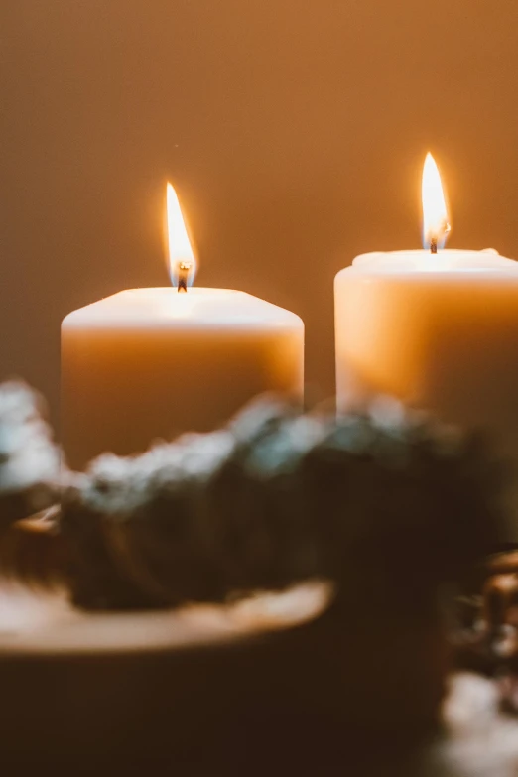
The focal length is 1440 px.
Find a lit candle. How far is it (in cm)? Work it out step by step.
Location: (169, 359)
Edges: (62, 403), (294, 314)
Apparent span = √((294 - 62)² + (403 - 314)²) = 248 px
True span ≈ 7.0 cm
Depth = focal length · true span / apparent span = 1440 · 7.0 / 248 = 40.6 cm
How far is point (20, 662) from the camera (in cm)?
31.2
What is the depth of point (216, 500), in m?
0.307
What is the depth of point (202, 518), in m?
0.309
